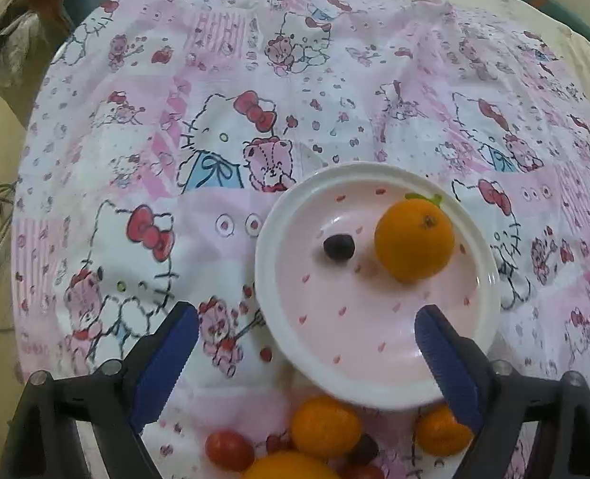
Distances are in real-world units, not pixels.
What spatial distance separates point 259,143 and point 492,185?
245 millimetres

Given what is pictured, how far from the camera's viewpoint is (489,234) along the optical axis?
233 mm

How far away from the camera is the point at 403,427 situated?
0.564 feet

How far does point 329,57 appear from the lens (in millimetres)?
317

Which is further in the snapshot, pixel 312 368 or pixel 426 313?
pixel 312 368

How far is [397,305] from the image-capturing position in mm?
215

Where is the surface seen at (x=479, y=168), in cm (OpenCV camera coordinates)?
(20.1, -7.6, 26.8)

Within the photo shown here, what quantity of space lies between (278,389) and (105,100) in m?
0.323

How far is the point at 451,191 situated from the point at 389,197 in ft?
0.227

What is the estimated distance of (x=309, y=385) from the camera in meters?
0.182

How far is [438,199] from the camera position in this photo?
0.243 m

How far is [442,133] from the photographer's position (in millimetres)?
288

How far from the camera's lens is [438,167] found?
0.267m

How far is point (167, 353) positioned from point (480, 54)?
60.5 cm

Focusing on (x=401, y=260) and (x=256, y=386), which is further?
(x=401, y=260)

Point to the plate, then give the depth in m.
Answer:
(278, 227), 0.214 m

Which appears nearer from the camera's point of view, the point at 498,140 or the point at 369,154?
the point at 369,154

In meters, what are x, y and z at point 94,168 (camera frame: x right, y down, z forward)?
(-0.181, -0.061, 0.213)
